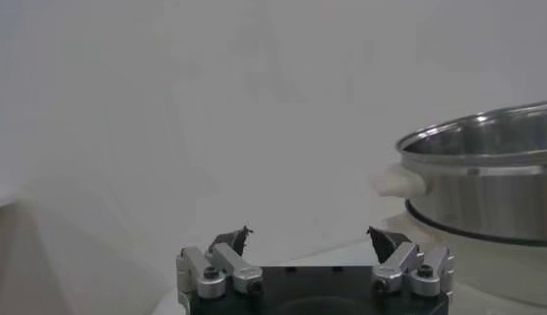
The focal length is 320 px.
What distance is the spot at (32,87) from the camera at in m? The depth is 0.629 m.
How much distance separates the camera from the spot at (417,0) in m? The camera is 0.604 m from the spot at (417,0).
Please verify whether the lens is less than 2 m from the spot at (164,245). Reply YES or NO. YES
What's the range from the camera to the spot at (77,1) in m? Around 0.605 m.
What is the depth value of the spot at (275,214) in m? About 0.667 m.
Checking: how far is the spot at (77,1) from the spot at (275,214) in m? Around 0.542 m.
